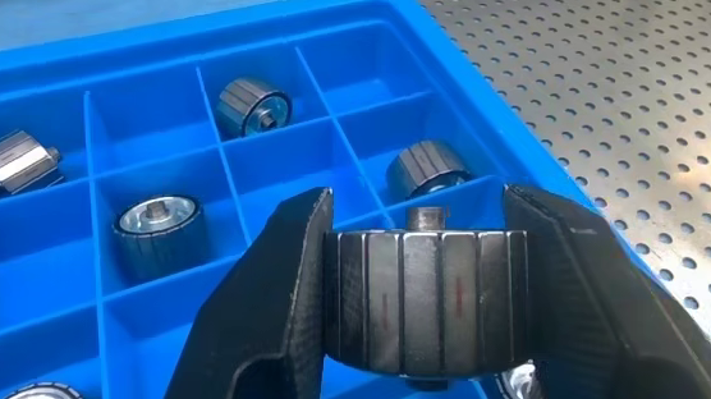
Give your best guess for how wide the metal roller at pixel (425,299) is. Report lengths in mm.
Approximately 32 millimeters.

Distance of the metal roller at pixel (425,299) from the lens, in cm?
Approximately 7.4 centimeters.

